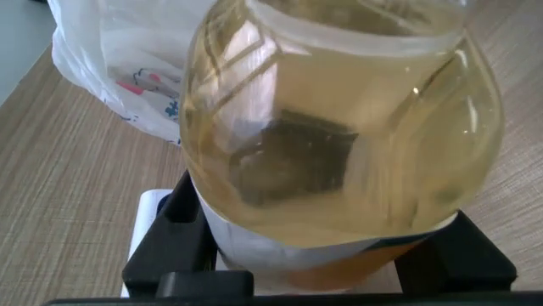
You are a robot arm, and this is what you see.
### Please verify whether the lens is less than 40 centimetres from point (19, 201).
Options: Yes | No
Yes

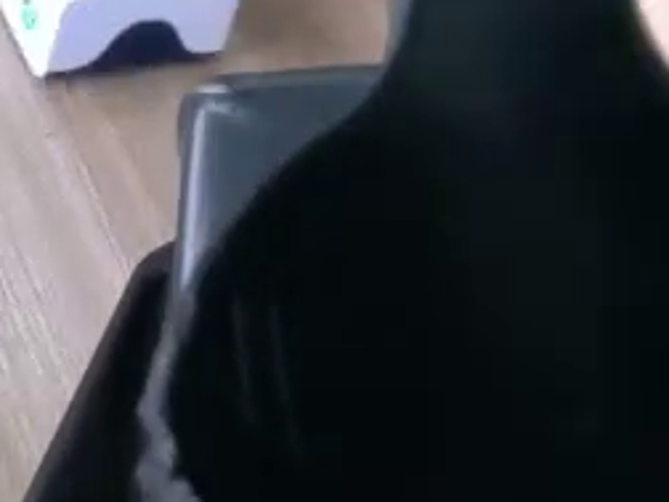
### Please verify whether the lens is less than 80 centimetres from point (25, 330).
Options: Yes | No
Yes

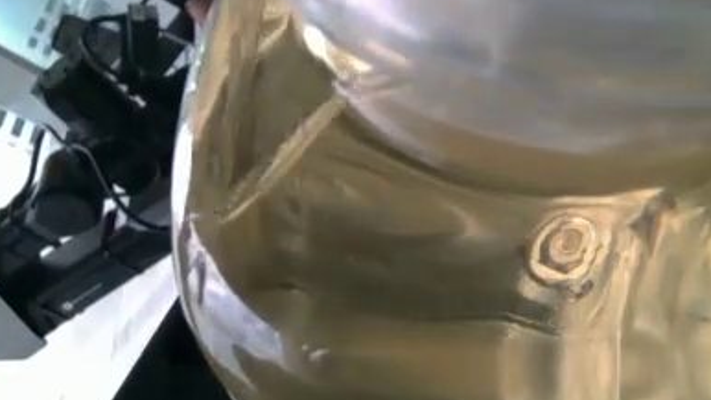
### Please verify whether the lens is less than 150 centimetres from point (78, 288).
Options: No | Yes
Yes

